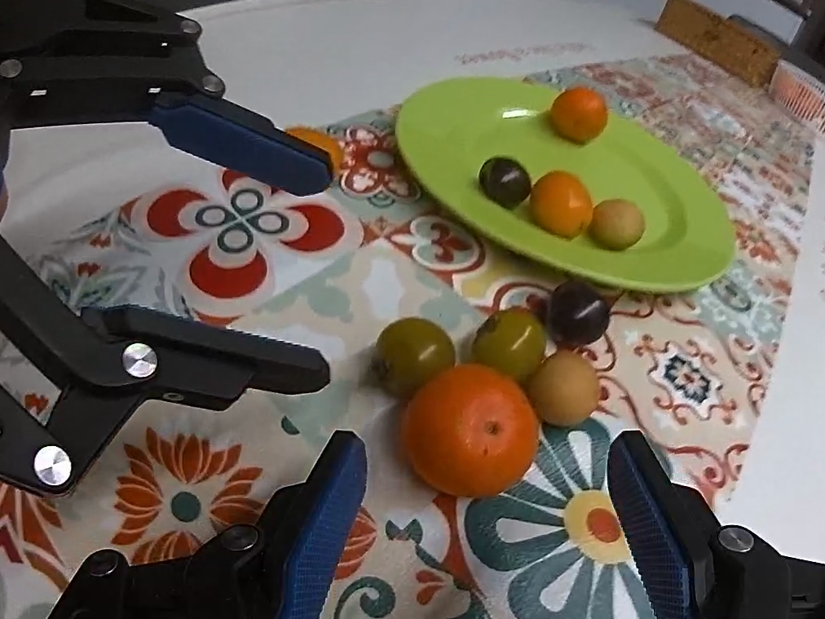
What's the minimum gripper opening that fits around the small orange fruit located at (469, 432) in centimetres? Roughly 4.0 cm
Which is closest to the camera between the dark fruit located at (505, 178) and the green plate located at (460, 123)? The dark fruit
How do the small orange fruit located at (469, 432) and the tan round fruit located at (563, 384) compare, which is closer to the camera? The small orange fruit
